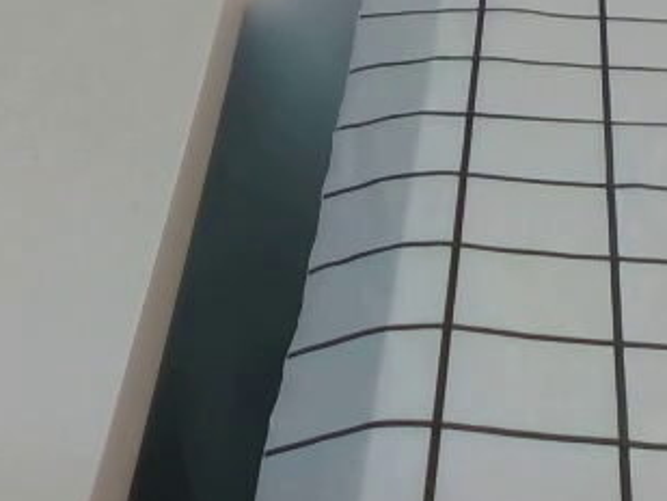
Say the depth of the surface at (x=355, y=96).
53 centimeters
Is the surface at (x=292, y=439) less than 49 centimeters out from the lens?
yes
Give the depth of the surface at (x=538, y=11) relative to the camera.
57 centimeters
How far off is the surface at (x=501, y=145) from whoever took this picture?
49 centimeters
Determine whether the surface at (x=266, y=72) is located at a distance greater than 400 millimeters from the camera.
yes
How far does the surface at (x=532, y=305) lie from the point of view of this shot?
42 centimeters
